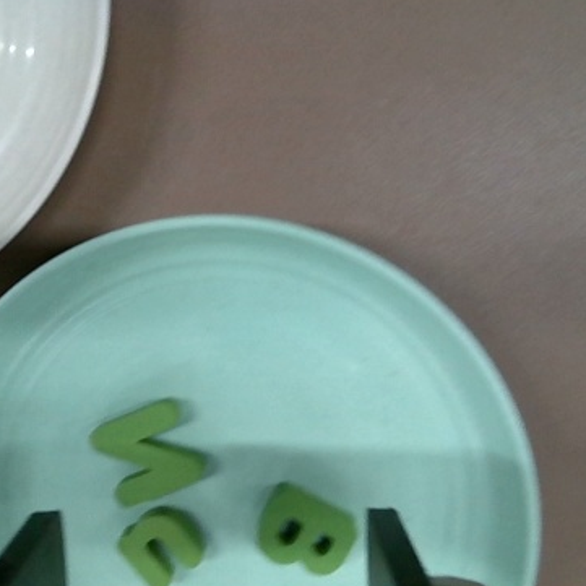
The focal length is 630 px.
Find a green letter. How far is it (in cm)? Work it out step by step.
Location: (309, 531)
Edge pixels: (264, 512), (345, 556)
Size in pixels = sqrt((345 - 264)^2 + (556 - 512)^2) = 92 px
Physical size ≈ 3.1 cm
Depth = focal length * physical size / size in pixels = 630 * 3.1 / 92 = 21.2 cm
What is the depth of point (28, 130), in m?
0.196
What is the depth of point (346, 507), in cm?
21.3
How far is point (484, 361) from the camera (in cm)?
18.6
